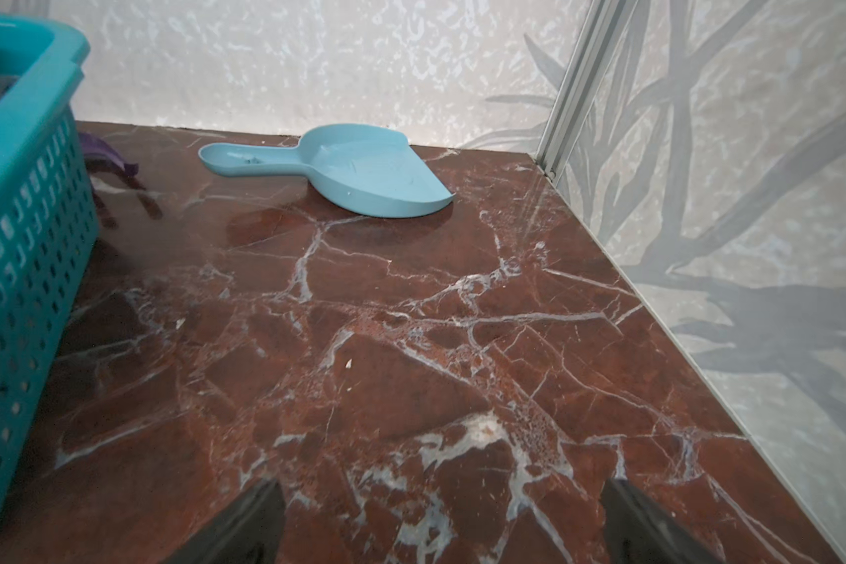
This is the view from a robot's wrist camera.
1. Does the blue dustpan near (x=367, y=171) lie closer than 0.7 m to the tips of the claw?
yes
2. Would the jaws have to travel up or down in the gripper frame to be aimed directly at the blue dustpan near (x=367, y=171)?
up
